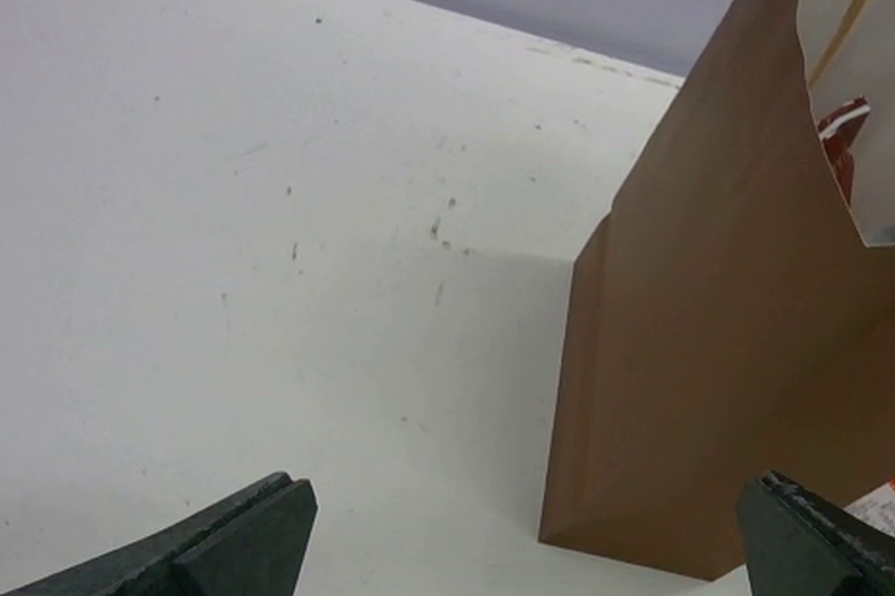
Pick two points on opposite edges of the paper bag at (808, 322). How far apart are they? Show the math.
Actual span ≈ 20.5 cm
Endpoints: (679, 94), (894, 473)
Apparent span = √((894 − 679)² + (473 − 94)²) = 436 px
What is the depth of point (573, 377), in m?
0.449
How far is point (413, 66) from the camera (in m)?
0.569
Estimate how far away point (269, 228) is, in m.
0.461
